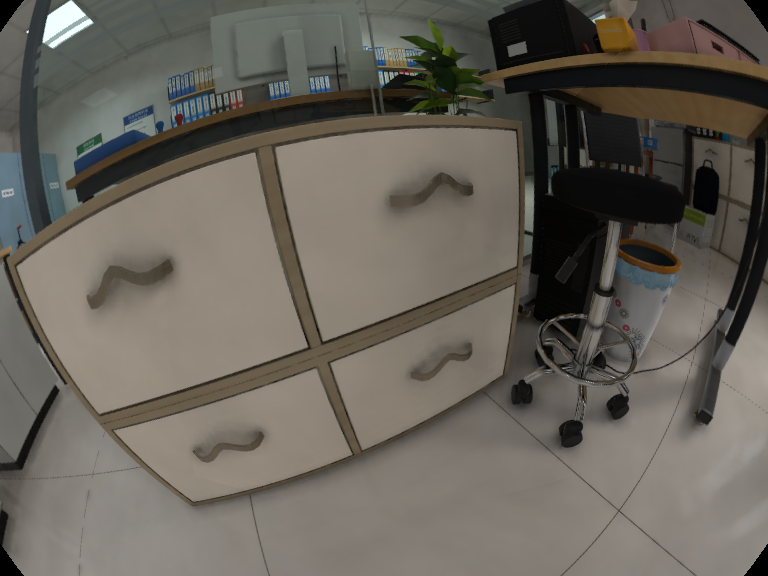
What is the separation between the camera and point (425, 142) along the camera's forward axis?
335 millimetres

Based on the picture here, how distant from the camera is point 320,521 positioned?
0.38 metres

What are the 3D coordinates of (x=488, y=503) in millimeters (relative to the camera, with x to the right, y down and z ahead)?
(192, 396, 378)

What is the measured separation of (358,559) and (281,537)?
15.3 cm

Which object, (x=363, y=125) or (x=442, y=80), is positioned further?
(x=442, y=80)

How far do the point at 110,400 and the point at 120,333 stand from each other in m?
0.14

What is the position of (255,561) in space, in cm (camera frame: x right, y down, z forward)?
(-23.7, 50.4, 29.2)

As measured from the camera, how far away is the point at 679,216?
0.22 meters

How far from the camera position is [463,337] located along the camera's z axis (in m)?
0.51

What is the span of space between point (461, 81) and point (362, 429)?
34.32 inches

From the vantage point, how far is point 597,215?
351mm

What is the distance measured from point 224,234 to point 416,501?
0.54 metres

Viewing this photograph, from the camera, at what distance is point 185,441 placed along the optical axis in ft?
1.08

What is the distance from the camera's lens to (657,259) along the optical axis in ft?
1.74

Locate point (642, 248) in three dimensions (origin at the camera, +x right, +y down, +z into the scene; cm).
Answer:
(77.3, -11.8, 57.0)

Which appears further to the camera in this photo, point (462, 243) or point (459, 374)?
point (459, 374)

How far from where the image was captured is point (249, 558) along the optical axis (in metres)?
0.30

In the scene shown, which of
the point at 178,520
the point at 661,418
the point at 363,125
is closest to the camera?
the point at 363,125

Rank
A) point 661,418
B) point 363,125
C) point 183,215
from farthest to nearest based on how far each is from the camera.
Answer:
point 661,418 > point 363,125 > point 183,215

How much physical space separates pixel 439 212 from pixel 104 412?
2.059 ft

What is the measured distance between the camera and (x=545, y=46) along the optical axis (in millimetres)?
421

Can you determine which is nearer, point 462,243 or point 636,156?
point 462,243

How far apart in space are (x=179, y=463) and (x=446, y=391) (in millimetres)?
557
